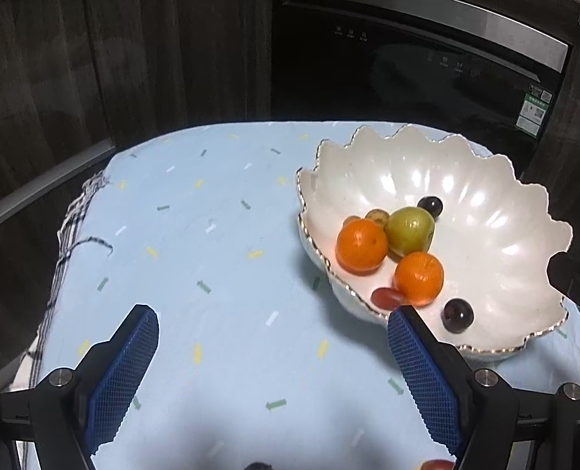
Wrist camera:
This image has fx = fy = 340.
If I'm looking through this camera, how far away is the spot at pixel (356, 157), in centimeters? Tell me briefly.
35.7 cm, roughly.
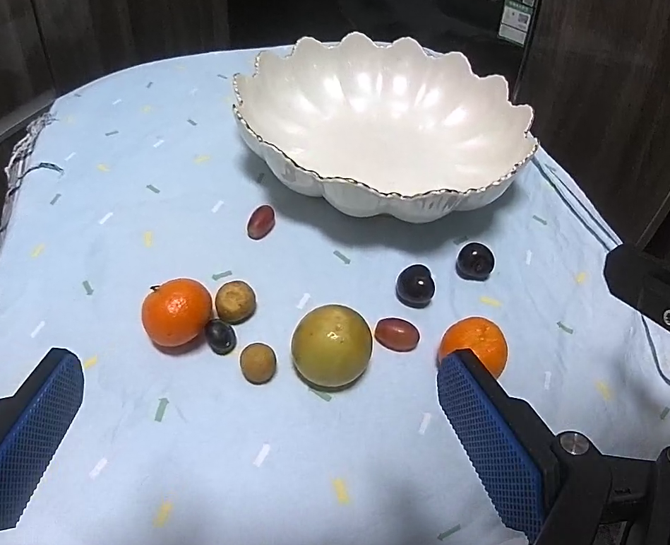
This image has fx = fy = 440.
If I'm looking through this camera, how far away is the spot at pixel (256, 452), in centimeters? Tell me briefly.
22.6 cm, roughly.
